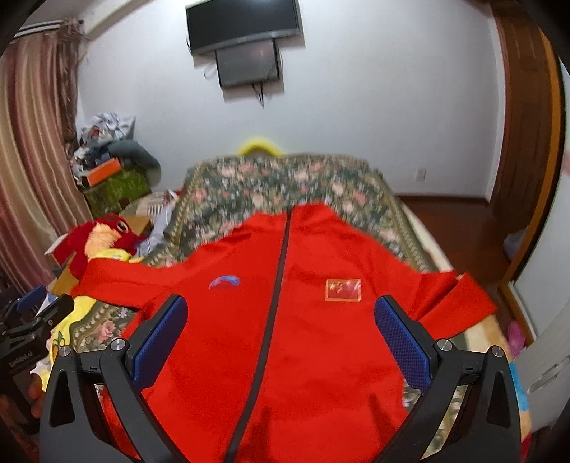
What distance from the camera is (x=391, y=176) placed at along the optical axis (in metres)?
1.544

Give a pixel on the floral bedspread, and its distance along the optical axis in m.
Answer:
(279, 185), 0.736 m

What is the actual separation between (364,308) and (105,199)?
1.781 metres

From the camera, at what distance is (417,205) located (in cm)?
158.9

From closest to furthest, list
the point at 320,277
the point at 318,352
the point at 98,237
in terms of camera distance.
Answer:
the point at 318,352 → the point at 320,277 → the point at 98,237

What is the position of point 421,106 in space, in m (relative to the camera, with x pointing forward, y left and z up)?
(1.186, -0.993, 0.911)

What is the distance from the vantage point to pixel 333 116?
1331mm

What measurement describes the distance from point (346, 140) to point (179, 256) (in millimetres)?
1330

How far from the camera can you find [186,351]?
0.880ft

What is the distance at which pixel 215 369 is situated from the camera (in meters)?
0.238

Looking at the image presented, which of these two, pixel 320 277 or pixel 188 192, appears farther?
pixel 188 192

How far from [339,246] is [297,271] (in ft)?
0.334

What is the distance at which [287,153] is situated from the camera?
1516mm

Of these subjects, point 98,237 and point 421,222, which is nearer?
point 98,237

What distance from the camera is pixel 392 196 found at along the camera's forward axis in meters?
0.672

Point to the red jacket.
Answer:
[286,321]

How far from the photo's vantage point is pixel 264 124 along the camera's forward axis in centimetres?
139.7

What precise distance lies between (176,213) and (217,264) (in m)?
0.320

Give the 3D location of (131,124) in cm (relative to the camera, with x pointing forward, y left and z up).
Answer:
(133.0, 124.4, 88.8)
